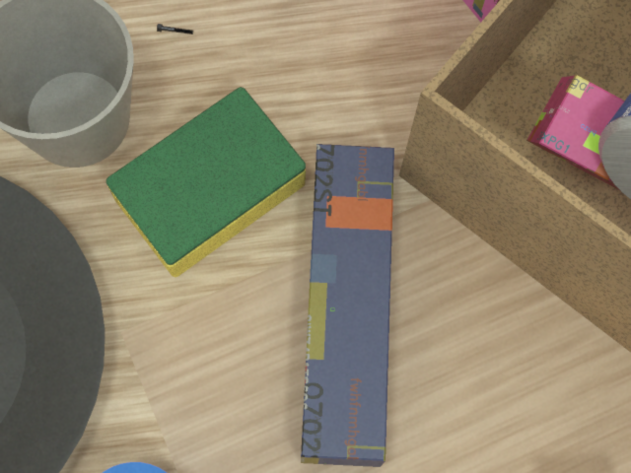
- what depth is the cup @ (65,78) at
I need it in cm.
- 66.1 centimetres
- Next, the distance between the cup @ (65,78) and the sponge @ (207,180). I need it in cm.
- 12.1 centimetres
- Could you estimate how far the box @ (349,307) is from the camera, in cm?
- 58.7 centimetres
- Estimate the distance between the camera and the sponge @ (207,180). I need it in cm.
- 61.2 centimetres
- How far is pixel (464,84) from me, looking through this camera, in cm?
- 59.9 centimetres
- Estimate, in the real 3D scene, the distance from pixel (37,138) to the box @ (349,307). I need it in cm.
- 18.7 centimetres
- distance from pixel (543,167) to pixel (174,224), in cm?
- 22.1 centimetres
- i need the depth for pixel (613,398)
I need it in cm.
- 61.4 centimetres
